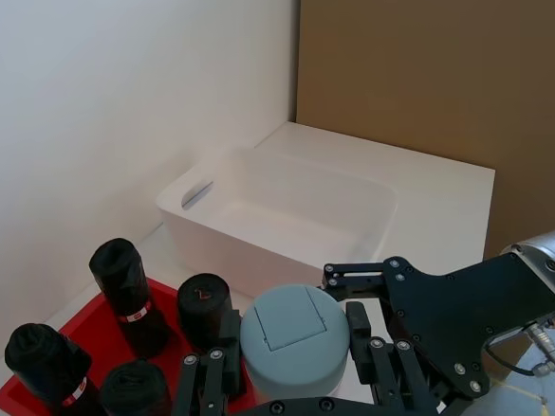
the spot at (x=116, y=56) camera distance: 47 cm
extra depth of the spot at (x=286, y=105) over the spot at (x=229, y=3): 31 cm
the spot at (x=365, y=213) observed depth: 57 cm
the spot at (x=41, y=88) depth (from camera): 40 cm
less depth (the spot at (x=490, y=413) vs the spot at (x=461, y=354)): the spot at (x=461, y=354)
dist the spot at (x=461, y=354) to the spot at (x=365, y=213): 38 cm
